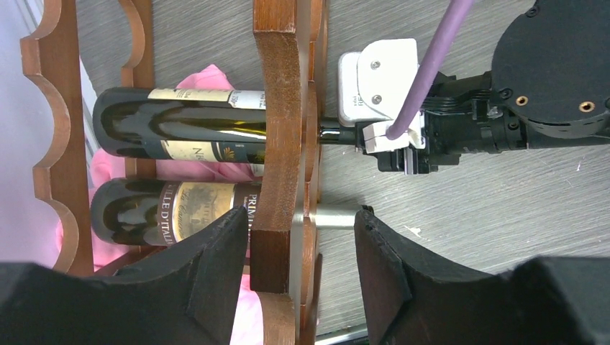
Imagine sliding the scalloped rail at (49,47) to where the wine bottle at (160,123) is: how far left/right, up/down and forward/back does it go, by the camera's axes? Right by 0.056 m, then down by 0.049 m, then forward by 0.062 m
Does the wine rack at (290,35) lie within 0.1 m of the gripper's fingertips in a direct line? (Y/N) Y
